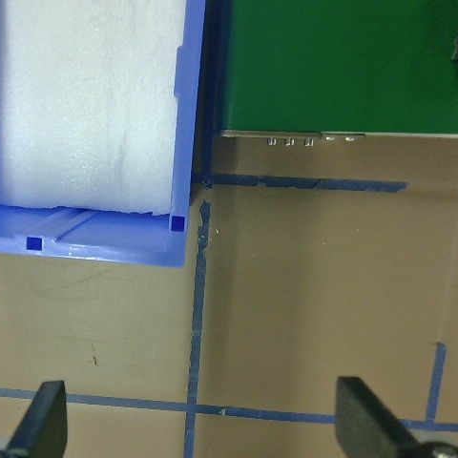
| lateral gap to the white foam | 8.2 centimeters to the left |
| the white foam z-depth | 39.3 centimeters |
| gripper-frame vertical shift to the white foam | 14.4 centimeters up |
